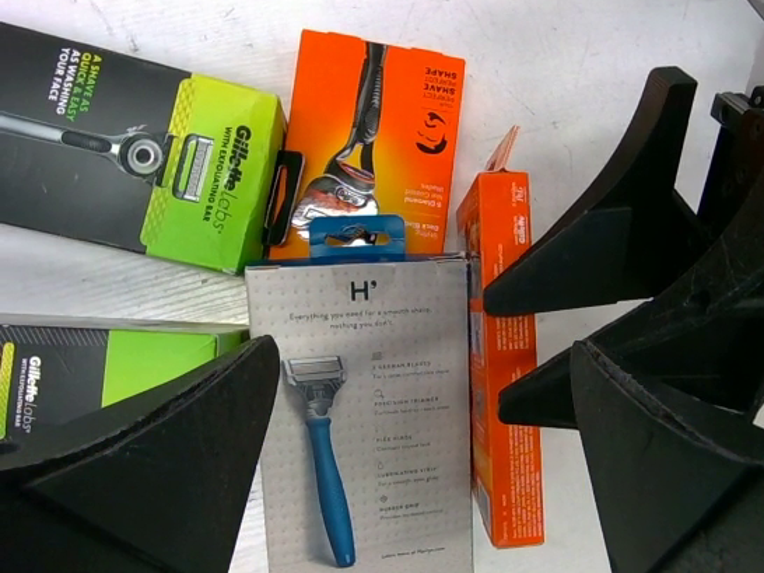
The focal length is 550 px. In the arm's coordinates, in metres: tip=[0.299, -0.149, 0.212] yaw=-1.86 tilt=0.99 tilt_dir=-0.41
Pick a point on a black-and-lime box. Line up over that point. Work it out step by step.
Black-and-lime box: at (132, 153)
Where the gripper would land: (390, 341)
Error right in the picture ≈ -0.130 m
Error up in the picture ≈ 0.093 m
Picture right, in the arm's axes = (cos(yaw), sin(yaw)) = (cos(-1.86), sin(-1.86)) = (-0.285, -0.958)
Picture up, in the arm's axes = (-sin(yaw), cos(yaw)) = (0.958, -0.285)
Move = error right · picture right + error up · picture up = -0.130 · (-0.285, -0.958) + 0.093 · (0.958, -0.285) = (0.126, 0.098) m
Goal = tip + move = (0.299, -0.149) + (0.126, 0.098) = (0.425, -0.051) m
Distance to move = √(0.126² + 0.098²) = 0.160 m
Lined up before moving (within 0.02 m)? 0.160 ≥ 0.02, so no
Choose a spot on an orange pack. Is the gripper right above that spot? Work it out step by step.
Orange pack: at (374, 118)
Where the gripper would land: (390, 341)
Error right in the picture ≈ -0.010 m
Error up in the picture ≈ 0.131 m
Picture right, in the arm's axes = (cos(yaw), sin(yaw)) = (cos(-1.86), sin(-1.86)) = (-0.285, -0.958)
Picture up, in the arm's axes = (-sin(yaw), cos(yaw)) = (0.958, -0.285)
Move = error right · picture right + error up · picture up = -0.010 · (-0.285, -0.958) + 0.131 · (0.958, -0.285) = (0.128, -0.028) m
Goal = tip + move = (0.299, -0.149) + (0.128, -0.028) = (0.427, -0.177) m
Distance to move = √(0.128² + (-0.028)²) = 0.131 m
Lined up (within 0.02 m)? 0.131 ≥ 0.02, so no
